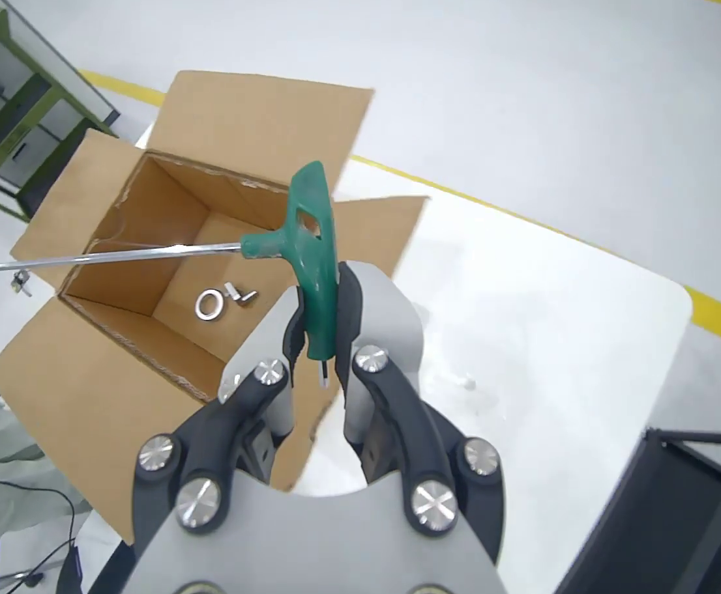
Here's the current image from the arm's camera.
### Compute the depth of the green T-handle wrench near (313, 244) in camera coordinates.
The green T-handle wrench near (313, 244) sits about 0.115 m away.

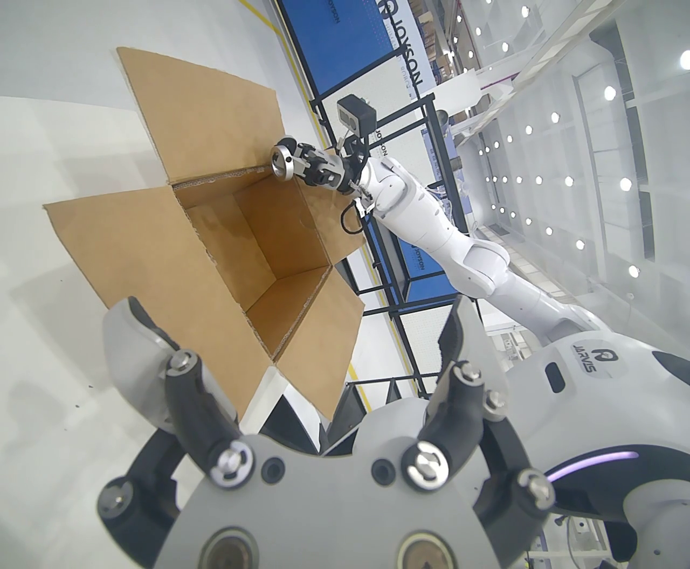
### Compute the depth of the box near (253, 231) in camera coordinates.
The box near (253, 231) sits about 0.591 m away.

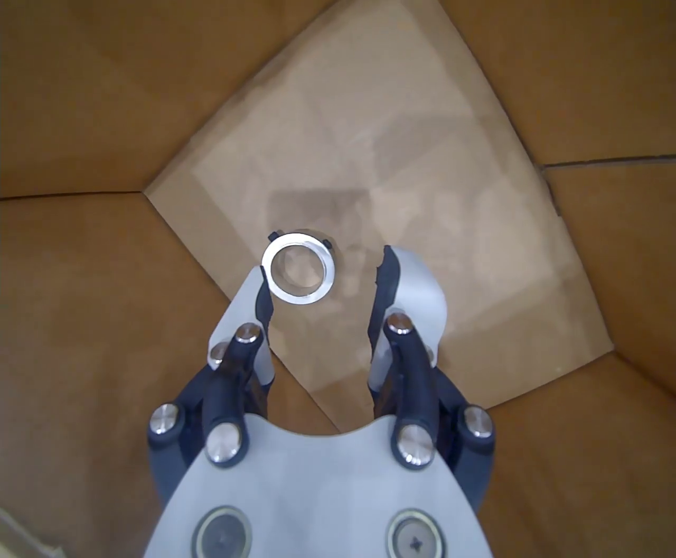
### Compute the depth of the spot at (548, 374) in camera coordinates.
The spot at (548, 374) sits about 0.177 m away.

